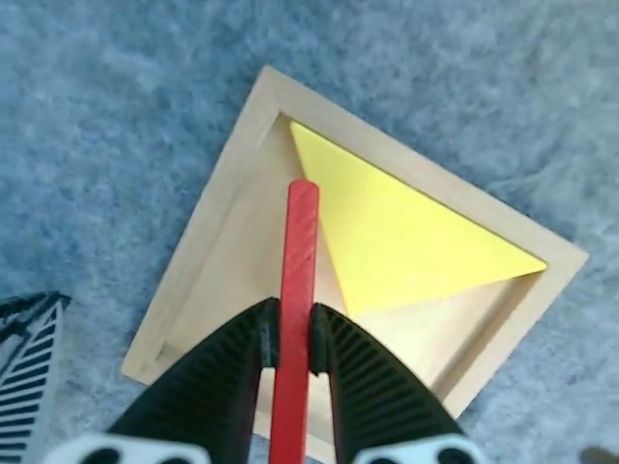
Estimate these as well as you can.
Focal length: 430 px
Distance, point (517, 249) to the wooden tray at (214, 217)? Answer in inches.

roughly 3.9 in

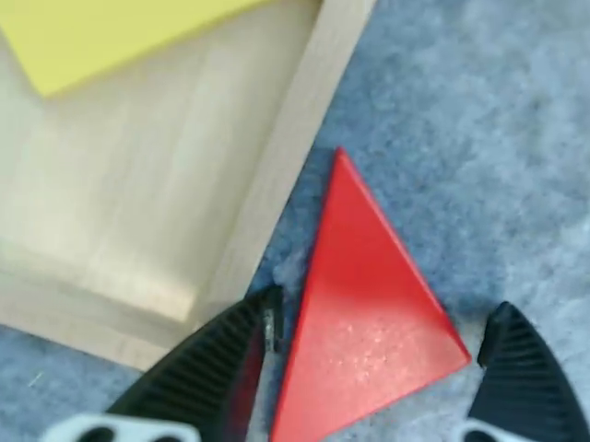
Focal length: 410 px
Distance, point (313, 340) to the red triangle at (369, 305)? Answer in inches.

roughly 0.7 in

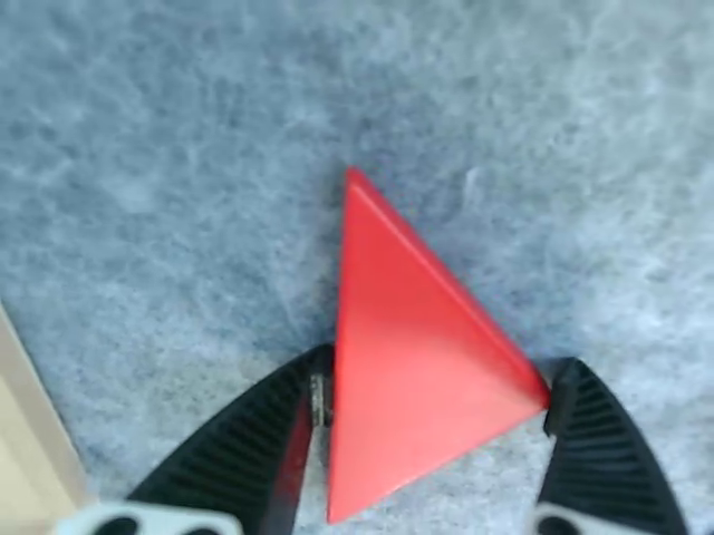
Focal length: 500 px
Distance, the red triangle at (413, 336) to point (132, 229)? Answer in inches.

roughly 2.4 in

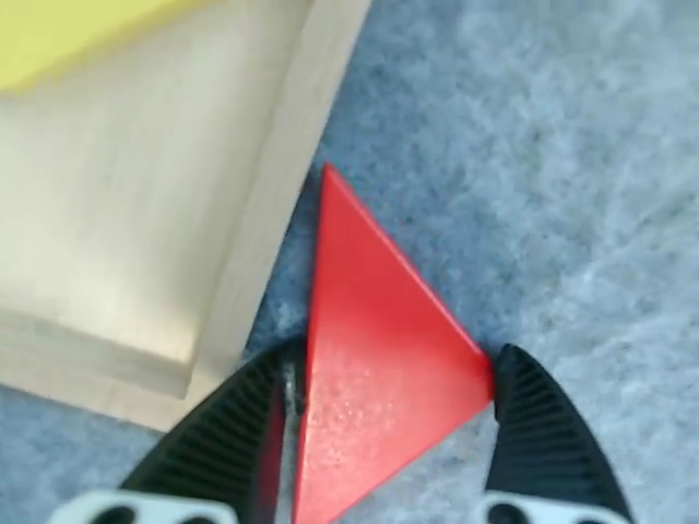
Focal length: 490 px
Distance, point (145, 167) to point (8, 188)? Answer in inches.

roughly 1.2 in

